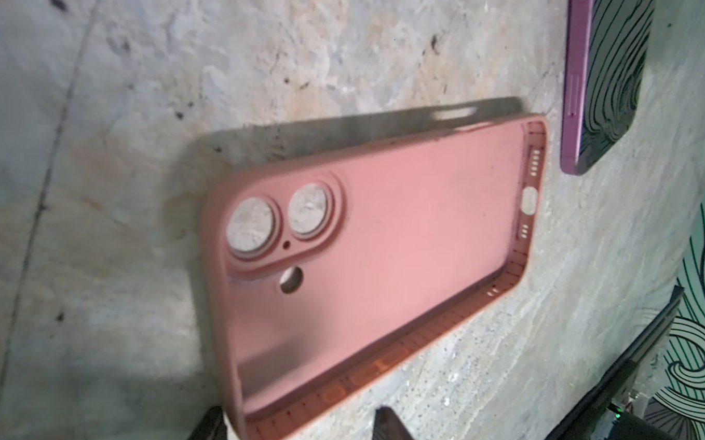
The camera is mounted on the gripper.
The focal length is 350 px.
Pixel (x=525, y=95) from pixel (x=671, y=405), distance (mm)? 696
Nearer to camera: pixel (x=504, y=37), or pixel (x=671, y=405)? pixel (x=504, y=37)
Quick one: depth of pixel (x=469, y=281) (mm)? 163
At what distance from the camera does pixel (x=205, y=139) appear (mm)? 73
